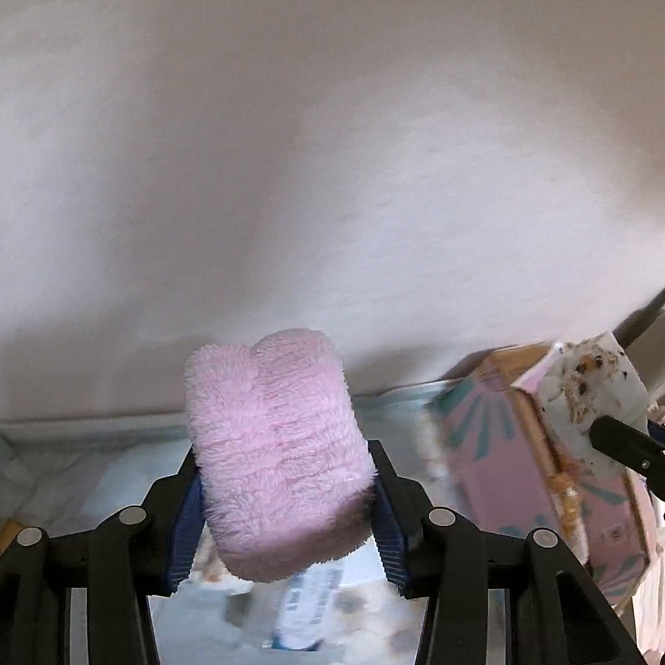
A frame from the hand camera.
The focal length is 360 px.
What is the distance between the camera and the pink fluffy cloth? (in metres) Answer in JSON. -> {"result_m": 0.102}
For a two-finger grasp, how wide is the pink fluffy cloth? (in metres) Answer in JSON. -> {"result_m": 0.050}
